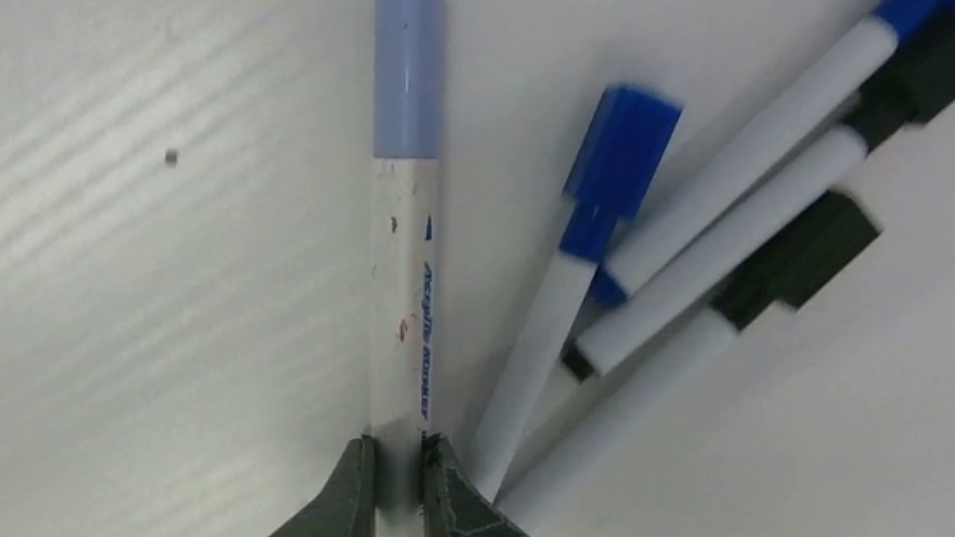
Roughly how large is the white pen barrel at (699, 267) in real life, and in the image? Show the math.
Actual span ≈ 6.8 cm
Endpoints: (587, 360), (859, 136)
Span in pixels = √((859 − 587)² + (360 − 136)²) = 352 px
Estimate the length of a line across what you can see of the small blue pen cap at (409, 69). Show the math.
Actual span ≈ 1.2 cm
Endpoints: (375, 69), (442, 69)
Span in pixels = 442 − 375 = 67 px
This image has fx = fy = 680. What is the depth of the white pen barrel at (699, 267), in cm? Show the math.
Depth = focal length × actual span / span in pixels = 680 × 6.8 / 352 = 13.1 cm
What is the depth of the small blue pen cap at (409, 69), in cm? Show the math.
Depth = focal length × actual span / span in pixels = 680 × 1.2 / 67 = 12.2 cm
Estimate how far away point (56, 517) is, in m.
0.151
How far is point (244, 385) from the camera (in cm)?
14.5
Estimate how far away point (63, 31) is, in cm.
12.2
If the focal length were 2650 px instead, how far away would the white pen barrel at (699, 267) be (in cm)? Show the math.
Depth = focal length × actual span / span in pixels = 2650 × 6.8 / 352 = 51.2 cm
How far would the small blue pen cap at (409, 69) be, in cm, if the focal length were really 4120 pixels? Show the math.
Depth = focal length × actual span / span in pixels = 4120 × 1.2 / 67 = 73.8 cm
